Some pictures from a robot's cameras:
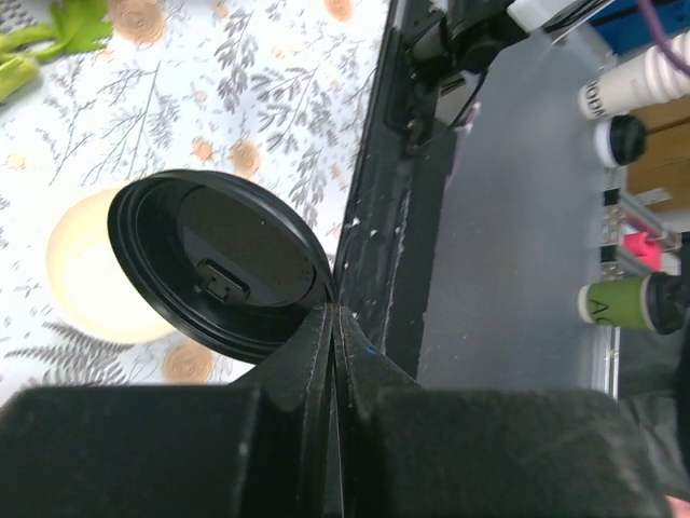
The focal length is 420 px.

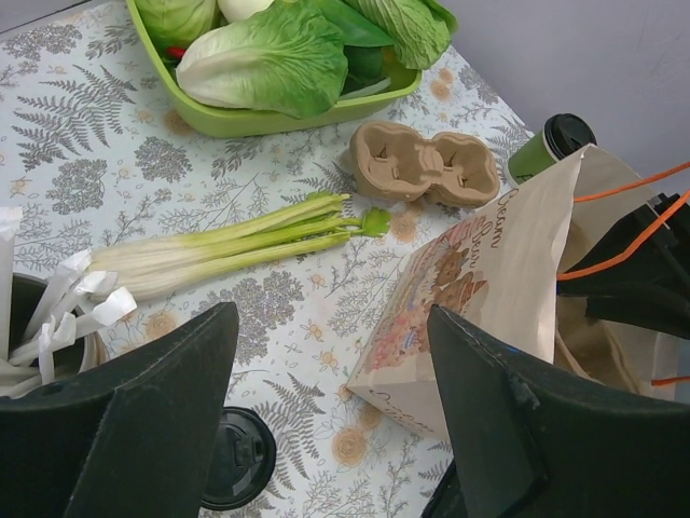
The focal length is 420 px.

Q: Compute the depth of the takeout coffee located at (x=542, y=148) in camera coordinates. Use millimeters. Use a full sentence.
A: From where the picture was taken, the takeout coffee located at (x=542, y=148) is about 615 mm away.
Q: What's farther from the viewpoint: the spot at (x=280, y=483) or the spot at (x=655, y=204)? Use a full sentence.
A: Of the spot at (x=280, y=483) and the spot at (x=655, y=204), the one sitting further away is the spot at (x=280, y=483).
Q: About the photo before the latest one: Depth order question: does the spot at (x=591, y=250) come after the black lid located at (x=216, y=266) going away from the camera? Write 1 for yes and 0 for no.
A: 1
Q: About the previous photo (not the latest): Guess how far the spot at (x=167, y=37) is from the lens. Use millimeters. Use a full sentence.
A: The estimated depth of the spot at (x=167, y=37) from the camera is 359 mm.
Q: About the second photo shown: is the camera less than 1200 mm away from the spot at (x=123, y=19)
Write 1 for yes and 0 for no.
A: 1
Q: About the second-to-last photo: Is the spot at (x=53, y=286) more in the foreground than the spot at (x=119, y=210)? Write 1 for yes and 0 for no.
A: 0
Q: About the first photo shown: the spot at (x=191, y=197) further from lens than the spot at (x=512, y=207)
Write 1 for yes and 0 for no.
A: 0
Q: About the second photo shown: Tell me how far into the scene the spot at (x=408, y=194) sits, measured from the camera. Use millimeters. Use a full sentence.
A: Relative to the camera, the spot at (x=408, y=194) sits at a depth of 527 mm.
